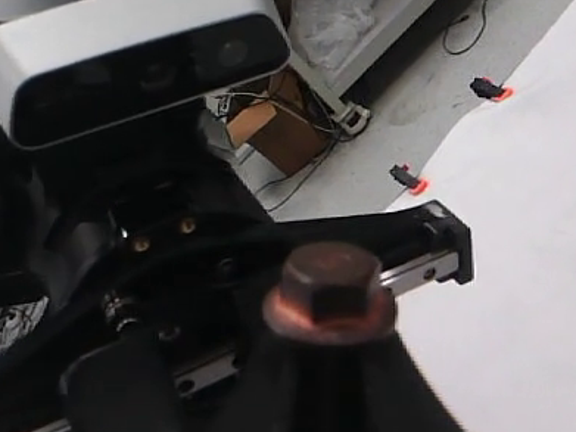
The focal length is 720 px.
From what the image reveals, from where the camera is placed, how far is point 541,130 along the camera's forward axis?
0.637 m

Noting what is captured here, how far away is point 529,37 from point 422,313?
1.753 meters

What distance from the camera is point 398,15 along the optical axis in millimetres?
2433

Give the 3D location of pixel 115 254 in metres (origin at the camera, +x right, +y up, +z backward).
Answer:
(-0.041, -0.009, -0.176)

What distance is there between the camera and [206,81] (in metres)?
0.167

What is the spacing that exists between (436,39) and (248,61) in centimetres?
251.4

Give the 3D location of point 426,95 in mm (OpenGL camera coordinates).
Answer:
(455, 396, -2358)

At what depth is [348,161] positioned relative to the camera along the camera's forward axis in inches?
97.18

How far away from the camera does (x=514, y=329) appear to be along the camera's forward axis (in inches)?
20.63

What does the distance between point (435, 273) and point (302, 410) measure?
90mm

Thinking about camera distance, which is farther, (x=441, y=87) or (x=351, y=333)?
(x=441, y=87)

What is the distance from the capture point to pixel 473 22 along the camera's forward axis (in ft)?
7.972

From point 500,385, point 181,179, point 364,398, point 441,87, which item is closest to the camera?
point 364,398

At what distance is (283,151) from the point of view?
8.783 ft

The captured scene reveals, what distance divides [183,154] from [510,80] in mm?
596

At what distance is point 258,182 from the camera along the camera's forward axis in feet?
9.531

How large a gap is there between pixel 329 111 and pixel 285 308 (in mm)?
2541

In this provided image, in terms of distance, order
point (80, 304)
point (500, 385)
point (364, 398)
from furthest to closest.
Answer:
point (500, 385) > point (80, 304) > point (364, 398)

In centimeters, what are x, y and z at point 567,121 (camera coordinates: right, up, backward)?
(24.2, 8.1, -62.0)

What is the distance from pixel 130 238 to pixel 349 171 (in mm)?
2260

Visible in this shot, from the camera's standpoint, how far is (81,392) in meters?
0.151

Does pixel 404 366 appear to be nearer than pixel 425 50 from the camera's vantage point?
Yes

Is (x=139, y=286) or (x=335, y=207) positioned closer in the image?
(x=139, y=286)
